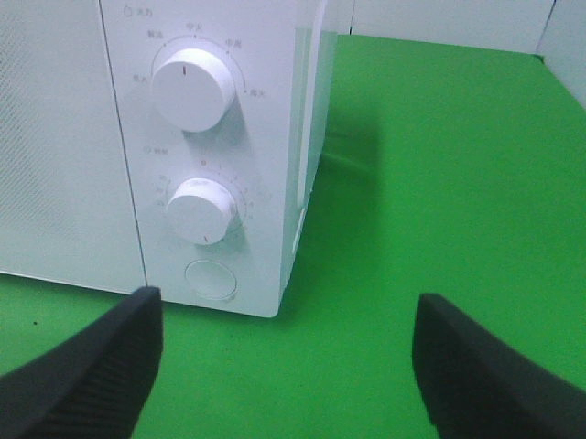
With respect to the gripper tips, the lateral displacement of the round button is 0.050 metres to the left.
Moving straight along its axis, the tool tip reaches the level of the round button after 0.162 metres.
